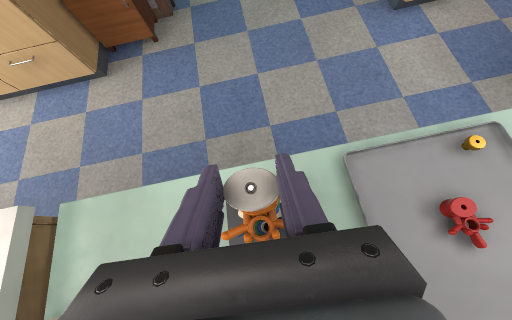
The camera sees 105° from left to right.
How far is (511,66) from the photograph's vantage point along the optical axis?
4.299 feet

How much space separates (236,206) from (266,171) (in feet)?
0.115

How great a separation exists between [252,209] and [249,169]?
3.1 centimetres

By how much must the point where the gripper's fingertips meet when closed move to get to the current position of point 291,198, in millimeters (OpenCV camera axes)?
(23, 7, -55)

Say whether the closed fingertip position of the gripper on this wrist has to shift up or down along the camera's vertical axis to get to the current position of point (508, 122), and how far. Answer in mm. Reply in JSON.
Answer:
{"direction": "up", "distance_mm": 87}

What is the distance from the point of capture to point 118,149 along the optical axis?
4.569 ft

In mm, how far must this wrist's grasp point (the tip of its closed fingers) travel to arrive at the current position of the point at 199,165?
1200

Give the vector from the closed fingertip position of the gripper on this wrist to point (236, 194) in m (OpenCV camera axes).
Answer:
(-0.009, 0.015, -0.002)

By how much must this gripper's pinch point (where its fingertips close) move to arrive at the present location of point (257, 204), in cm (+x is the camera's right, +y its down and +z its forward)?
(0.7, 2.1, -0.6)

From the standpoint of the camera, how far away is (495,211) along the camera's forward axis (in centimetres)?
34.8

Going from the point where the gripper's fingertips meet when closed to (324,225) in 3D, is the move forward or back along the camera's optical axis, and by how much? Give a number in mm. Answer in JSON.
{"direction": "back", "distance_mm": 76}

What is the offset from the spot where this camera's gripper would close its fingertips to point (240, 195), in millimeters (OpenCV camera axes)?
(-6, 15, -3)

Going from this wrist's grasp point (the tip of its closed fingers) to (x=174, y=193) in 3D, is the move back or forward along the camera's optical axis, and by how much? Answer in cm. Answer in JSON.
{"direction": "forward", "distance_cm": 26.5}

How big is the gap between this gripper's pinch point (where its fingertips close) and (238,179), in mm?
9

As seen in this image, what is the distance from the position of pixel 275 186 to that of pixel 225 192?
3.9 centimetres

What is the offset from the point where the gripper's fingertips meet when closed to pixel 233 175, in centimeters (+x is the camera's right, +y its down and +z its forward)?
(-1.2, 0.1, 0.3)

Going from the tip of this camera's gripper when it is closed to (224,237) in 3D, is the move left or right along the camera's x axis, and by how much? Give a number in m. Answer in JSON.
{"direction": "left", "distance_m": 0.025}

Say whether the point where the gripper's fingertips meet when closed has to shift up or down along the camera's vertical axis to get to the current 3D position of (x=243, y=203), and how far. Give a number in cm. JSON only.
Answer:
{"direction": "down", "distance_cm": 2.1}

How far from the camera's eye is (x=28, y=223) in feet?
1.307

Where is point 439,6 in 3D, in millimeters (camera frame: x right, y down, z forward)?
(1414, -1183, 1527)
